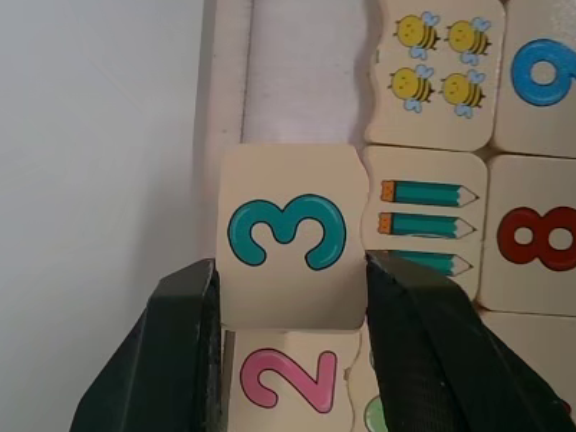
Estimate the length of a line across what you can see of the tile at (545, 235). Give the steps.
Physical span ≈ 3.5 cm
Edges: (539, 313), (551, 159)
Span in pixels = √((551 − 539)² + (313 − 159)²) = 154 px
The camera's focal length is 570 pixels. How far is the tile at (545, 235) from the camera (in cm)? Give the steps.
Distance = focal length × physical span / span in pixels = 570 × 3.5 / 154 = 13.0 cm
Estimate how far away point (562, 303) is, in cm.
12.7
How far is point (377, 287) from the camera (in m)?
0.09
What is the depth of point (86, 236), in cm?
12.9
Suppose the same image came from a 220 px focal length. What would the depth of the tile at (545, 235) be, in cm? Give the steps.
Distance = focal length × physical span / span in pixels = 220 × 3.5 / 154 = 5.0 cm
